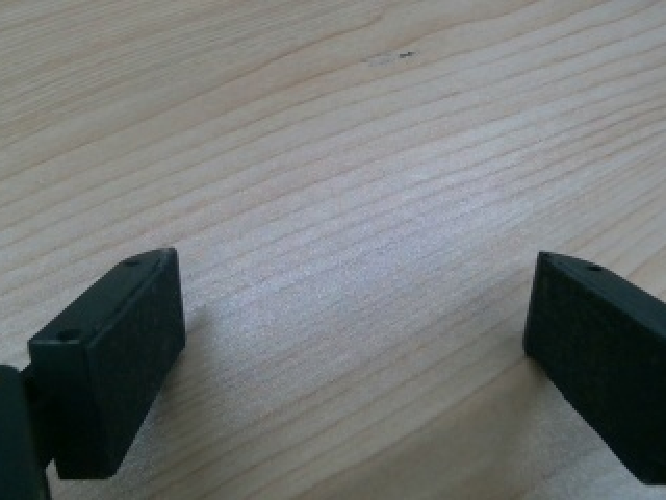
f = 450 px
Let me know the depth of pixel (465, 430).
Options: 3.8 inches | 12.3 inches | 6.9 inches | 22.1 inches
3.8 inches
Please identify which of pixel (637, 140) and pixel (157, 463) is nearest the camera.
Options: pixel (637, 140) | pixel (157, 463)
pixel (157, 463)
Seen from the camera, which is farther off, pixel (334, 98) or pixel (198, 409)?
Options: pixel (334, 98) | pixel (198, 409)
pixel (334, 98)
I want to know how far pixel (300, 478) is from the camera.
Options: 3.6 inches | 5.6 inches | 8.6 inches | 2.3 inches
3.6 inches
